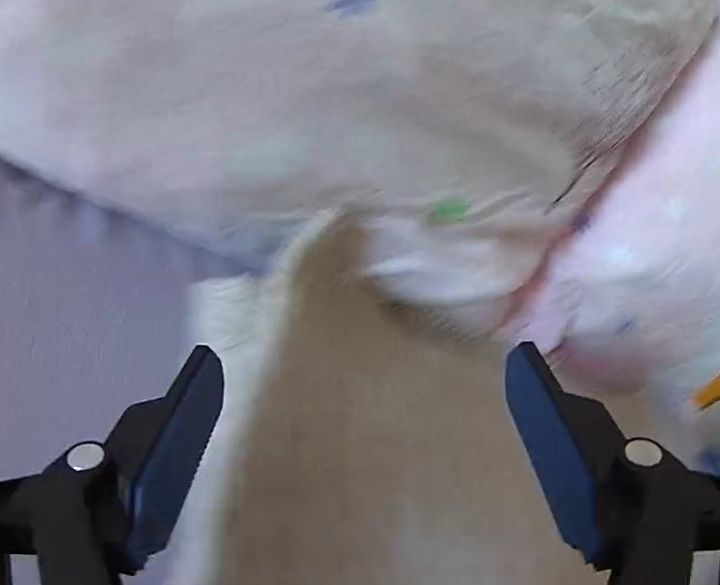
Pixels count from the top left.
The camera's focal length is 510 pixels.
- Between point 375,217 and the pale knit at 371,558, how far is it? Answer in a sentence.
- The pale knit at 371,558 and point 375,217 sit about 0.149 m from each other.
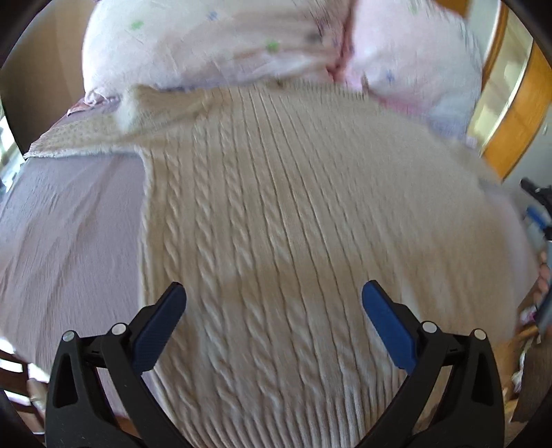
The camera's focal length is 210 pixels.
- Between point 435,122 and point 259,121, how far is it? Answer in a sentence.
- Point 259,121 and point 435,122 sit about 0.406 m from each other.
